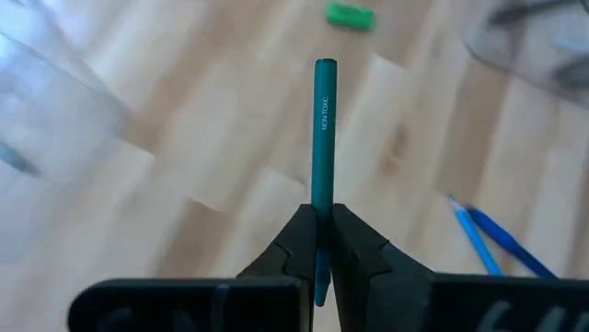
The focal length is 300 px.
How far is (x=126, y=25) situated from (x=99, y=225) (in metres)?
0.177

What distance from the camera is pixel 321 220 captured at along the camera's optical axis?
9.7 cm

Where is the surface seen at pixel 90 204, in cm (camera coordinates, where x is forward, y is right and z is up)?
(23.0, -16.0, -2.8)

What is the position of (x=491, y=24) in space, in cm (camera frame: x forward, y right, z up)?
(29.8, 19.7, 14.5)

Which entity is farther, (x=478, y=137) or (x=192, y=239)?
(x=478, y=137)

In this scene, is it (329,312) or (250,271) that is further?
(329,312)

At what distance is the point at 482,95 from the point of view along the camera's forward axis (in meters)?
0.278

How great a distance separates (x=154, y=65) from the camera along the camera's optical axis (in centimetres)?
26.0

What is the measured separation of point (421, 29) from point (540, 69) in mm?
124

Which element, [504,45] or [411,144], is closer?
[411,144]

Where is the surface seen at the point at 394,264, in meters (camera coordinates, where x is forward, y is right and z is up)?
(0.065, 0.021, -0.021)

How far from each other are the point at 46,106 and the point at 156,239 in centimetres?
14.6

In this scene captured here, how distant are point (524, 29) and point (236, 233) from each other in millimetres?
344

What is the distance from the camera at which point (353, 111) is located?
26.5 centimetres

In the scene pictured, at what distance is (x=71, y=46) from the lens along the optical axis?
10.15 inches

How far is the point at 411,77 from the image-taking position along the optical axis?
0.277 metres

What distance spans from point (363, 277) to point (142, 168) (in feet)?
0.738

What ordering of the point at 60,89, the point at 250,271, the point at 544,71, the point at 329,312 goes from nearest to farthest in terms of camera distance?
the point at 250,271, the point at 329,312, the point at 60,89, the point at 544,71

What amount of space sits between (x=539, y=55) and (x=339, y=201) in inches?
9.99

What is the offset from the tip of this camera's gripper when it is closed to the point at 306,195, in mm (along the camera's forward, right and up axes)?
(134, -2, -3)

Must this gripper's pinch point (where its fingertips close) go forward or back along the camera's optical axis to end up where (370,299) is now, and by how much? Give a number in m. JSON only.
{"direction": "back", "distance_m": 0.049}

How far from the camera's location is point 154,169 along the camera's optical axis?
0.240m

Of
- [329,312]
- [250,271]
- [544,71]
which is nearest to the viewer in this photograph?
[250,271]

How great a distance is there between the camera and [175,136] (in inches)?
9.74

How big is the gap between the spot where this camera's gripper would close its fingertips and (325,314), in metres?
0.146

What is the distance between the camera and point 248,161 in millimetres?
247

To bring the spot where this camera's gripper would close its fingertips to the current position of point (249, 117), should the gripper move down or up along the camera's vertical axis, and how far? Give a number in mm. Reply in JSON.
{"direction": "up", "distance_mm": 63}
